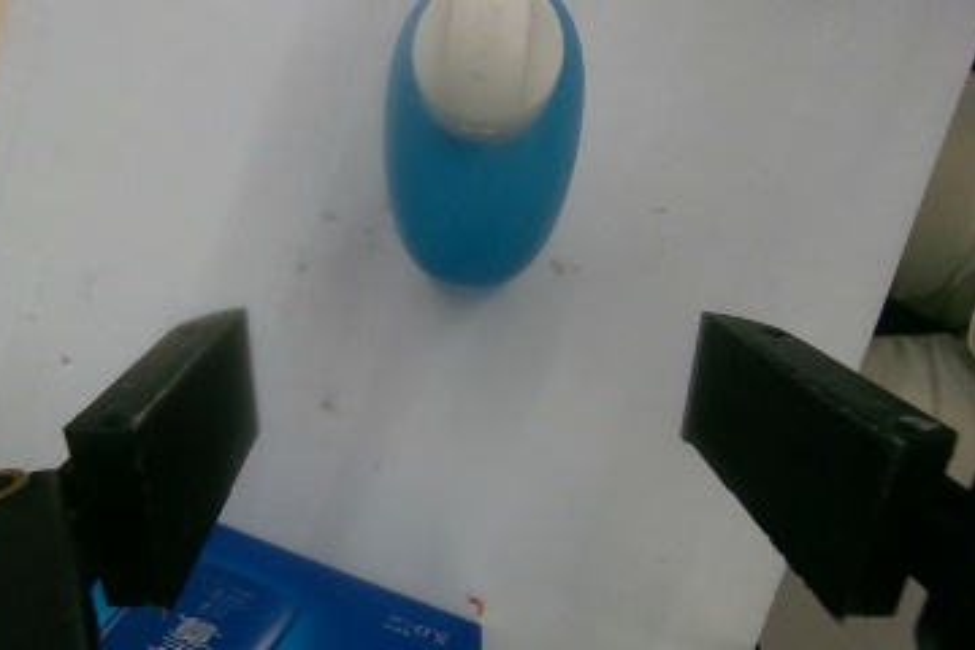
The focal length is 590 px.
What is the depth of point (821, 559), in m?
0.074
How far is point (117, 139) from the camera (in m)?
0.330
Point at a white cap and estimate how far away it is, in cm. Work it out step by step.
Location: (488, 41)
Edge pixels: (415, 70), (559, 70)
Size in pixels = 559 - 415 = 144 px
True size ≈ 3.1 cm
Distance = focal length × true size / size in pixels = 590 × 3.1 / 144 = 12.7 cm
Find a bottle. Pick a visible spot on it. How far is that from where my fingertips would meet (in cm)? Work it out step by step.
Where the fingertips would meet: at (462, 364), depth ≈ 11.4 cm
Bottle: at (486, 77), depth ≈ 12.3 cm
Ahead = object depth - fingertip depth = 12.3 - 11.4 = 0.9 cm
Right of the fingertips ≈ 0.6 cm
Down from the fingertips ≈ -5.9 cm
Distance = √(ahead² + right² + down²) = √(0.9² + 0.6² + (-5.9)²) = 6.0 cm
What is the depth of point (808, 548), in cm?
7.6
